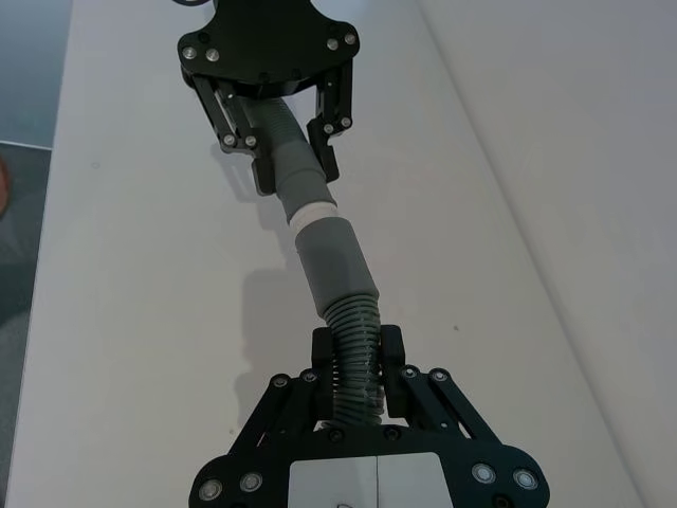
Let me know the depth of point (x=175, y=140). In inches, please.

13.8 inches

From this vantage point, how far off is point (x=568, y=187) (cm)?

46.6 centimeters

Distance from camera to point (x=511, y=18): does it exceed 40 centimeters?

yes

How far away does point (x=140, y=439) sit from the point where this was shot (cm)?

24.5 centimeters

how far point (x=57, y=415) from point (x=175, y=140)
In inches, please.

8.7 inches

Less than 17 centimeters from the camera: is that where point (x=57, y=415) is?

no

